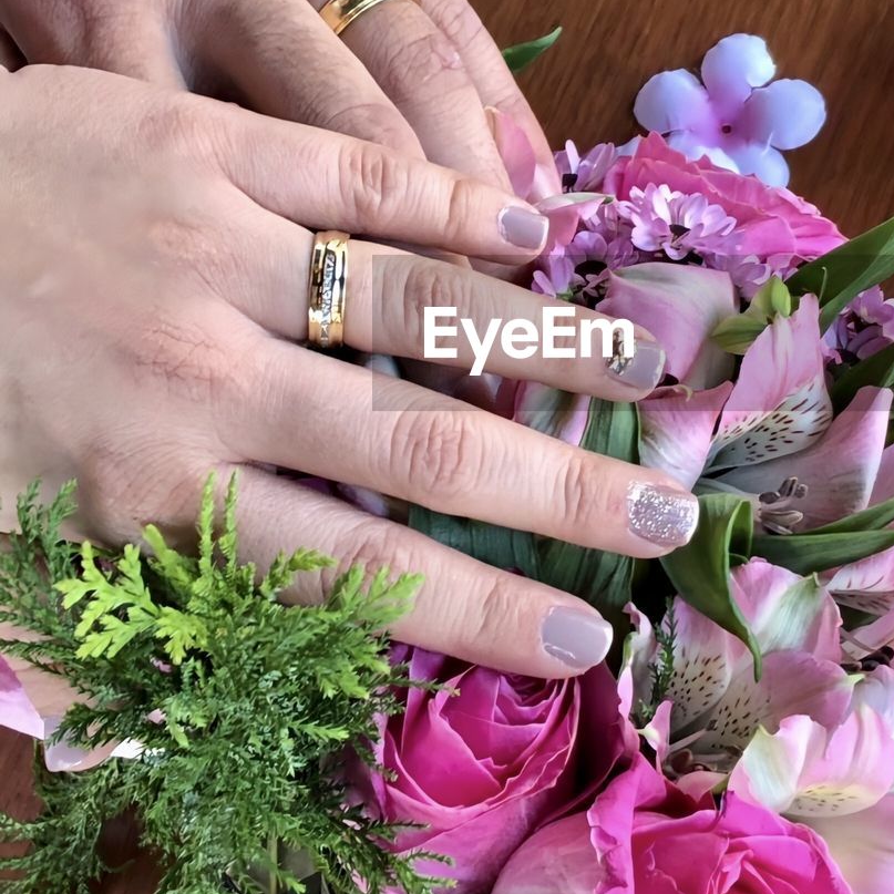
[request] For this image, determine the depth of the pink alstroemeria flower at <729, 670>. Measure in inches.
[reply] 10.8 inches from the camera.
[request] What's the straight distance from the pink alstroemeria flower at <729, 670> over to the magenta rose at <487, 762> in inches?
[reply] It's about 1.6 inches.
